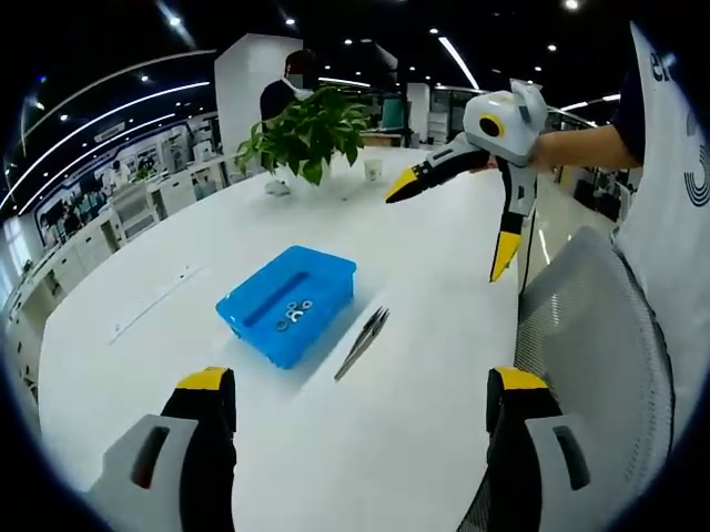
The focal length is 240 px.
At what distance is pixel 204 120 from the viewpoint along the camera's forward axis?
340.6 centimetres

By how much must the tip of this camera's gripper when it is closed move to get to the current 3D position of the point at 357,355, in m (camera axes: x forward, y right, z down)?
(0.147, -0.005, 0.045)

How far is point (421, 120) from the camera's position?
5167 millimetres

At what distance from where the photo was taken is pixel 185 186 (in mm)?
1934

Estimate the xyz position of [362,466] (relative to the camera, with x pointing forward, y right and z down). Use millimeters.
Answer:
(156, 3, 181)

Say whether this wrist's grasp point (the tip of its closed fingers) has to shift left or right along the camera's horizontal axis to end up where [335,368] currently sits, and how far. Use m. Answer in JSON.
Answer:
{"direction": "left", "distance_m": 0.031}

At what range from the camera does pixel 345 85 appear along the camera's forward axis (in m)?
4.328

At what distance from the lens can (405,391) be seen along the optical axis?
220 millimetres

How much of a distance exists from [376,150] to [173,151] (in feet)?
8.873

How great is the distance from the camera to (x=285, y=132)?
0.531 m

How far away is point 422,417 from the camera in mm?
194

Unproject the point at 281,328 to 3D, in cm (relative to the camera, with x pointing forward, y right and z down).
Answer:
(29.1, -10.3, 8.1)

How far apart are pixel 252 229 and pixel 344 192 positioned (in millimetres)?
328

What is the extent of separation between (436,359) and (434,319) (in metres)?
0.063

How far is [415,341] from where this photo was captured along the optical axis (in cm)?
27.2

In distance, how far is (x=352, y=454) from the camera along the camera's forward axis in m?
0.166

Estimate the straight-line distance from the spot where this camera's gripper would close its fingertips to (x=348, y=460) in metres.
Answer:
0.129

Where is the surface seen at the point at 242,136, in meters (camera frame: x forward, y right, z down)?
(2.822, -1.767, -1.974)

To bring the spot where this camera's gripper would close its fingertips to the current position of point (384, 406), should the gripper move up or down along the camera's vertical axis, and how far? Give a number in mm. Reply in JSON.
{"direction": "down", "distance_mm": 83}

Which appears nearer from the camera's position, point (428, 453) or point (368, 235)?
point (428, 453)

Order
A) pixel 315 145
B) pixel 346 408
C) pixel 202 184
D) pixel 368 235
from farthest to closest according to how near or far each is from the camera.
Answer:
pixel 202 184 → pixel 315 145 → pixel 368 235 → pixel 346 408

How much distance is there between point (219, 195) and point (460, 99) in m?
6.317

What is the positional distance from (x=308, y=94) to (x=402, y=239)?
1.364 m

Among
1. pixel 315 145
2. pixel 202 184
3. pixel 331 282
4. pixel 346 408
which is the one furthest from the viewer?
pixel 202 184

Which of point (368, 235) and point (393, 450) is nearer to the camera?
point (393, 450)

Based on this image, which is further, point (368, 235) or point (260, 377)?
point (368, 235)

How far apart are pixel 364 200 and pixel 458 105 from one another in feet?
20.326
